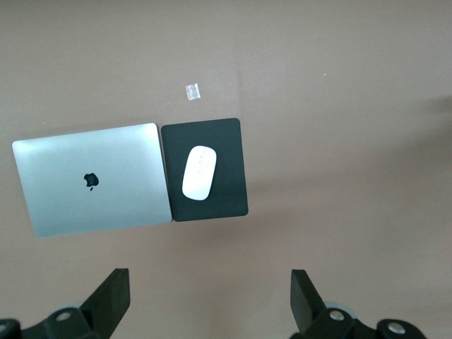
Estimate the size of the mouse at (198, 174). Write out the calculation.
True size ≈ 11.3 cm
Edges: (193, 199), (204, 146)
Apparent size = √((204 - 193)² + (199 - 146)²) = 54 px
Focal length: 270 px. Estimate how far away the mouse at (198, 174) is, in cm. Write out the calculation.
Distance = focal length · true size / apparent size = 270 · 11.3 / 54 = 56.5 cm
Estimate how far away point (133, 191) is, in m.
0.572
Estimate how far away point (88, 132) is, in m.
0.553
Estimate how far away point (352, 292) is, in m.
0.619
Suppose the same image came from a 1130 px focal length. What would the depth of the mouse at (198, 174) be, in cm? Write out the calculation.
Distance = focal length · true size / apparent size = 1130 · 11.3 / 54 = 236.5 cm
